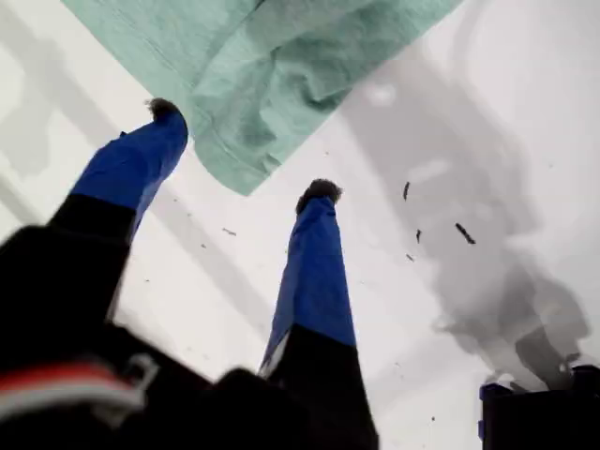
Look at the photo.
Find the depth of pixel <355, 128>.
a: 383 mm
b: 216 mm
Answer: b
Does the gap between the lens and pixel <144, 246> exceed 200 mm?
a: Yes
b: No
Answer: a
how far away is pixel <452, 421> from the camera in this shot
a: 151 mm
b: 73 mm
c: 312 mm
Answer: c
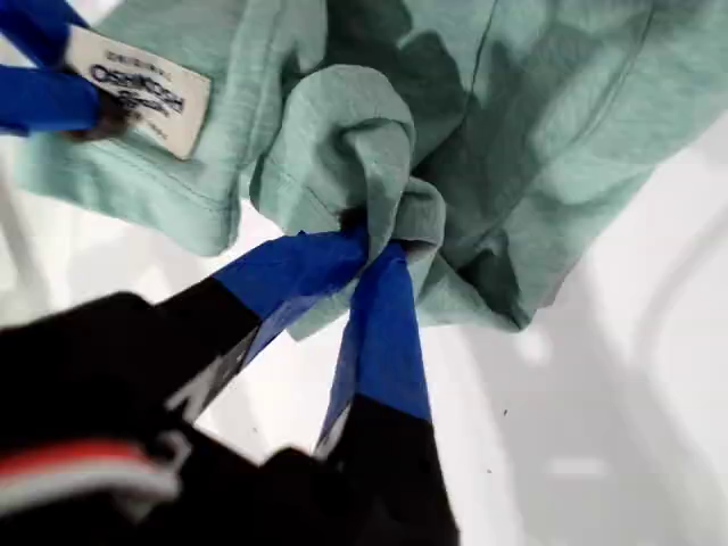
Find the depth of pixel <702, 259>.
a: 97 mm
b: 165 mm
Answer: b
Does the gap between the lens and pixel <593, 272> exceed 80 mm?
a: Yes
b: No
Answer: a
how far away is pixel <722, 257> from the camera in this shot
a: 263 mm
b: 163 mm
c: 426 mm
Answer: b
